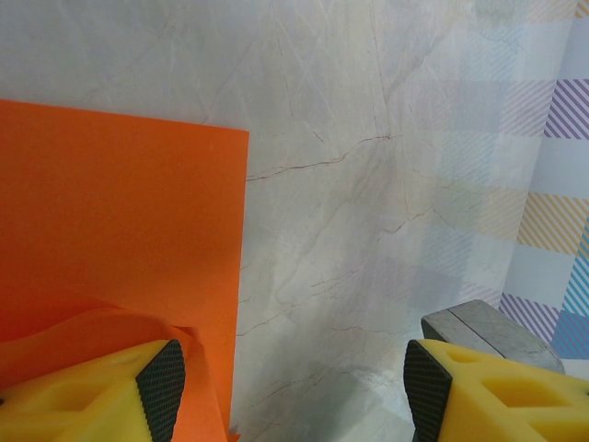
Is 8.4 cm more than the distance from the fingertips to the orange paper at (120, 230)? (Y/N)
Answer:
Y
